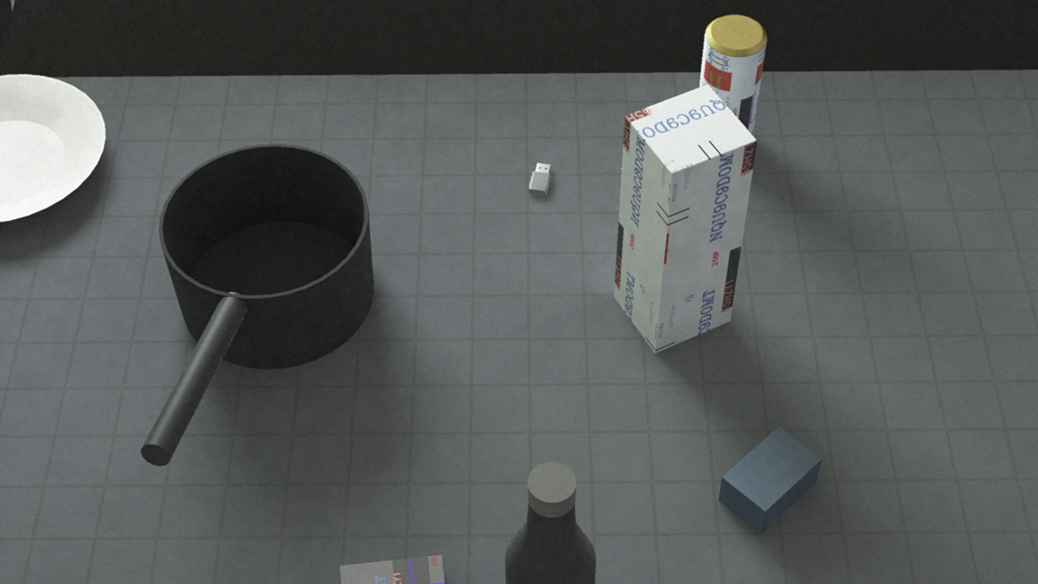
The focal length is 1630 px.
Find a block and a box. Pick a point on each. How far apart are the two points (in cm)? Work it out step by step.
Block: at (769, 479), depth ≈ 123.8 cm
Box: at (682, 216), depth ≈ 123.6 cm
Offset across the image ≈ 21.0 cm
Depth offset = 123.8 − 123.6 = 0.2 cm
Distance = √(offset across the image² + depth offset²) = √(21.0² + 0.2²) = 21.0 cm
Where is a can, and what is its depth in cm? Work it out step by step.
Location: (735, 64)
Opposite edges: (702, 68), (760, 77)
Span in pixels = √((760 − 702)² + (77 − 68)²) = 59 px
Actual span ≈ 5.1 cm
Depth = focal length × actual span ÷ span in pixels = 1630 × 5.1 ÷ 59 = 140.9 cm
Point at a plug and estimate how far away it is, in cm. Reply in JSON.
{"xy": [540, 180], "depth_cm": 147.4}
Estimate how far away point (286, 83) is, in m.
1.569
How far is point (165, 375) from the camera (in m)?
1.345
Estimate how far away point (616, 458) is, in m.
1.291
